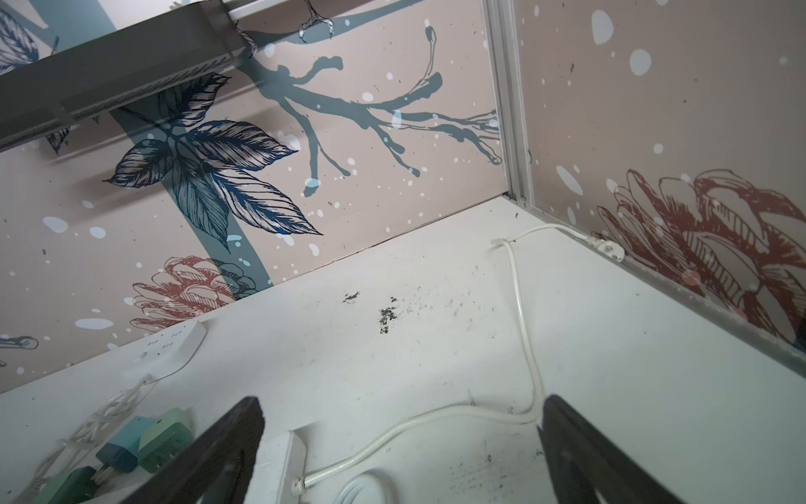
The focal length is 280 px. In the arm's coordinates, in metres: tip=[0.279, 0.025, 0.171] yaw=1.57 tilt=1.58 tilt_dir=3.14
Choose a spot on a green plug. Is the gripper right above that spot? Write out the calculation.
Green plug: at (166, 438)
Spot straight below the gripper: below the picture
Gap right in the picture ≈ -0.307 m
Gap up in the picture ≈ 0.127 m
Picture right, in the arm's axes = (cos(yaw), sin(yaw)) = (cos(1.57), sin(1.57)) = (0.001, 1.000)
Picture up, in the arm's axes = (-sin(yaw), cos(yaw)) = (-1.000, 0.001)
Move = gap right * picture right + gap up * picture up = -0.307 * (0.001, 1.000) + 0.127 * (-1.000, 0.001) = (-0.127, -0.307) m
New position = tip + move = (0.279, 0.025) + (-0.127, -0.307) = (0.152, -0.282) m
Distance to move = sqrt((-0.127)^2 + (-0.307)^2) = 0.332 m
Lined up (within 0.02 m)? 0.332 >= 0.02, so no
